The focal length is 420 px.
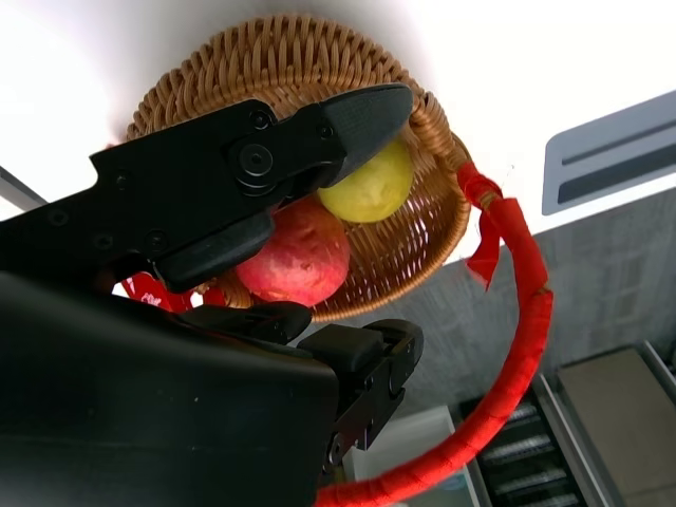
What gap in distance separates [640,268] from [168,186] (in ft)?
5.92

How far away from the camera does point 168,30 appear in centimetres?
20.5

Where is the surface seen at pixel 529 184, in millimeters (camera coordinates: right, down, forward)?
(154, -59, 338)

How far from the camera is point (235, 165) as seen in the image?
7.9 centimetres

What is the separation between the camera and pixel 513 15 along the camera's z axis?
0.23 meters

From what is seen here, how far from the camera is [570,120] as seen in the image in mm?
296

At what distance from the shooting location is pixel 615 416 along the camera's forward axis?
1.98m

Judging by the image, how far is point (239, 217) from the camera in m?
0.08

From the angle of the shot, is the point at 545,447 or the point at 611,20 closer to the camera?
the point at 611,20

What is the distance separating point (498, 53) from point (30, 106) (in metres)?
0.26

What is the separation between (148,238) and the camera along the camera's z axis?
2.82 inches

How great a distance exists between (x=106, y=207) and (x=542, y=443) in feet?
8.24

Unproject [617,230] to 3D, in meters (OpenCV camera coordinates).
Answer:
(0.855, -0.080, 1.275)

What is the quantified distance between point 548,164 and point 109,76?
1.002 ft

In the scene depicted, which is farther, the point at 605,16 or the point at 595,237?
the point at 595,237

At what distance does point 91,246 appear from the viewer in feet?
0.22

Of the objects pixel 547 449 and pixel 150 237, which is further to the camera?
pixel 547 449
